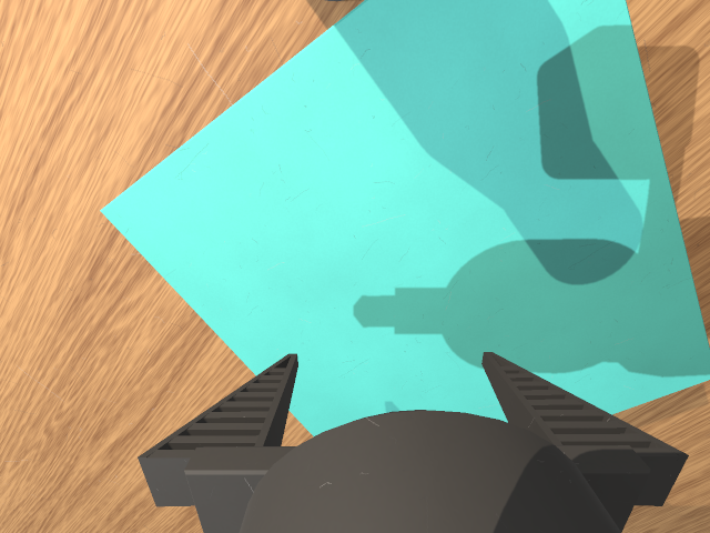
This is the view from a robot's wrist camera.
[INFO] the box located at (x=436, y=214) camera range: 123 millimetres
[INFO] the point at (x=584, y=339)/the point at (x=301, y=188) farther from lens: the point at (x=584, y=339)
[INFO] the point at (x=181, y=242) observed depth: 131 millimetres
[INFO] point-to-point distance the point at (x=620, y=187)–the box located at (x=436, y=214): 68 millimetres
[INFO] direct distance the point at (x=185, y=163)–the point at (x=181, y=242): 33 millimetres
